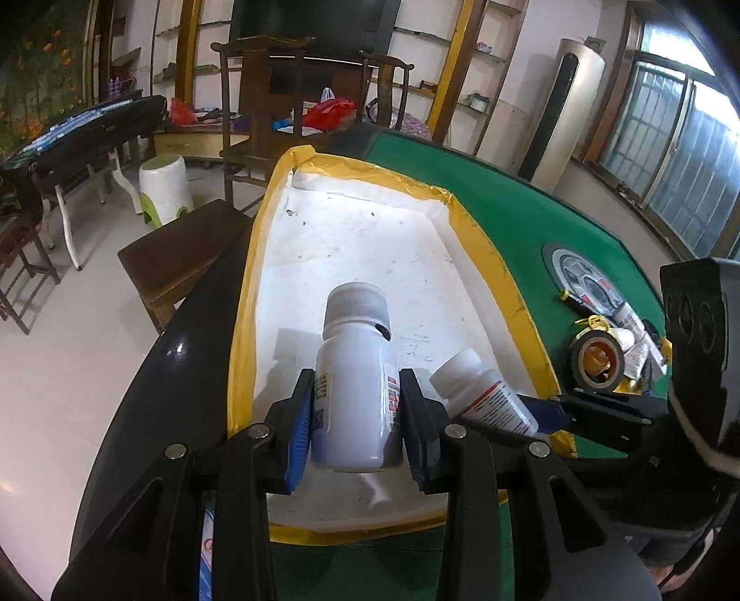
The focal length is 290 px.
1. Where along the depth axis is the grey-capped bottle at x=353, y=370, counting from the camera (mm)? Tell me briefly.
Relative to the camera, the grey-capped bottle at x=353, y=370 sits at a depth of 102 millimetres.
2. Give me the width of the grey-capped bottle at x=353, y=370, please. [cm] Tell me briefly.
The span of the grey-capped bottle at x=353, y=370 from edge to edge is 3.1 centimetres.
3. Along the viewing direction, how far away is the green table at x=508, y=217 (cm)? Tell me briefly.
The depth of the green table at x=508, y=217 is 37.1 centimetres.
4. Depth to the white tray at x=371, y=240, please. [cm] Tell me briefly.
In this image, the depth of the white tray at x=371, y=240 is roughly 22.3 centimetres.
